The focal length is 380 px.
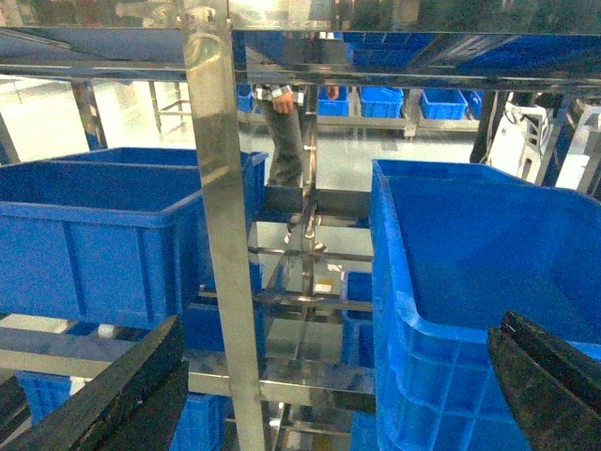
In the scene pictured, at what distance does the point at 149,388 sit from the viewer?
8.0 centimetres

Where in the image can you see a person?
[292,132]

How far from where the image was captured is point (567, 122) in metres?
0.938

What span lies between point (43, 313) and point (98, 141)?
71.3cm

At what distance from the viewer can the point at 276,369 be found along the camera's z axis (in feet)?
1.534

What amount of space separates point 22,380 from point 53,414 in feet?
2.996

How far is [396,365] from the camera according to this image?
12.52 inches

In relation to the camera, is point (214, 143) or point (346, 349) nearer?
point (214, 143)

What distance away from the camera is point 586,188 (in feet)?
3.169

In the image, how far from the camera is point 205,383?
1.535 feet

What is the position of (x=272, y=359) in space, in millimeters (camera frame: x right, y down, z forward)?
(-46, 158, 483)

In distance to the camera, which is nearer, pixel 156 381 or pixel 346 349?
pixel 156 381

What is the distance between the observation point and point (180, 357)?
9.9 cm

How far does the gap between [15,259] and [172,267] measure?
20.8cm

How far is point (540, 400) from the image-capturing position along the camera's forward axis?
8.5cm

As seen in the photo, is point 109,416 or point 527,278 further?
point 527,278

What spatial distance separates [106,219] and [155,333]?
1.376 feet

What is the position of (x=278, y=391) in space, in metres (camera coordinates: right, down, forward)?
(-0.037, 0.188, 0.457)
